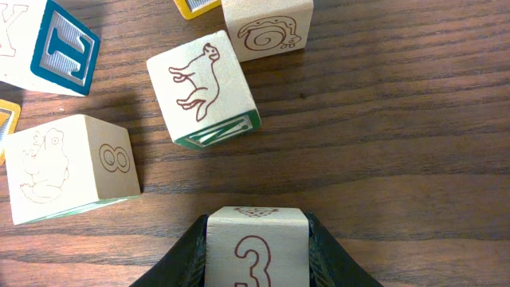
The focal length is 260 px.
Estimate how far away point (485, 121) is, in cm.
10.3
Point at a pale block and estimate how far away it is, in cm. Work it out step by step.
Position in the image: (257, 235)
Opposite edges: (206, 246), (307, 246)
Size in pixels = 307 − 206 = 101 px
True size ≈ 3.0 cm
Depth = focal length × true size ÷ size in pixels = 260 × 3.0 ÷ 101 = 7.7 cm
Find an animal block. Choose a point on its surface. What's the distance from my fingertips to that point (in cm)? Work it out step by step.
Where the fingertips would meet: at (252, 237), depth ≈ 9.5 cm
Animal block: at (208, 106), depth ≈ 8.2 cm
Ahead = object depth − fingertip depth = 8.2 − 9.5 = -1.3 cm
Right of the fingertips ≈ -1.4 cm
Down from the fingertips ≈ -4.6 cm
Total distance = √(ahead² + right² + down²) = √((-1.3)² + (-1.4)² + (-4.6)²) = 5.0 cm
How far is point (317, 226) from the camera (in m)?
0.081
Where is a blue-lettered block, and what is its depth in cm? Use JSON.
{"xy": [49, 43], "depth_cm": 9.6}
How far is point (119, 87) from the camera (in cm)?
11.9
